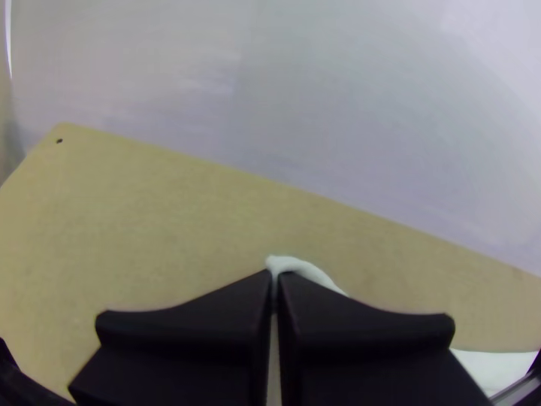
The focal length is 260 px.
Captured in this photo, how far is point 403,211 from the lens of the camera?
13.98 inches

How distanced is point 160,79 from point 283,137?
0.569ft

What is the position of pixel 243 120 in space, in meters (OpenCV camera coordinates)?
(-0.033, -0.100, 0.304)

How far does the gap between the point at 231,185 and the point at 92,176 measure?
0.110m

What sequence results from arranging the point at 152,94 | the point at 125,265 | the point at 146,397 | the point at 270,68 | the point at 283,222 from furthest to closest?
the point at 152,94, the point at 270,68, the point at 283,222, the point at 125,265, the point at 146,397

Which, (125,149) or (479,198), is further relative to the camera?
(479,198)

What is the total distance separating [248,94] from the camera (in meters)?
0.278

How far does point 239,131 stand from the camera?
0.315 metres

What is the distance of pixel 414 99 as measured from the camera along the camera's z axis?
0.241m

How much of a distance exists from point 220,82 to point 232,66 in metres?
0.025

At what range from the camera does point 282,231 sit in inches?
7.00

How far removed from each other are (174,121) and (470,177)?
42.0 cm

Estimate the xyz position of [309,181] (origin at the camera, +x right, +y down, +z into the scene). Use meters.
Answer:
(0.053, -0.029, 0.348)

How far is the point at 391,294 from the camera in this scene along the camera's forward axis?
0.544 feet

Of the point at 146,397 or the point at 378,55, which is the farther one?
the point at 378,55

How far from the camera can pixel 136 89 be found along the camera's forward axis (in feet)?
0.946

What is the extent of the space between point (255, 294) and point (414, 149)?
11.74 inches

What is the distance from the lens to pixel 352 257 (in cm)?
17.9

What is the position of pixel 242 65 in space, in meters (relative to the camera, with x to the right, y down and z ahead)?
(-0.031, -0.150, 0.255)

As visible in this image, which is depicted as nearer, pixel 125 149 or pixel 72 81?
pixel 125 149

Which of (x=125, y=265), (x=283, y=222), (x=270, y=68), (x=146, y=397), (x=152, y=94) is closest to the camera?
(x=146, y=397)

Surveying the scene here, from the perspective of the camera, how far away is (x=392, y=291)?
16.8 cm

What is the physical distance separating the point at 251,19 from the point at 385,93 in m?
0.163
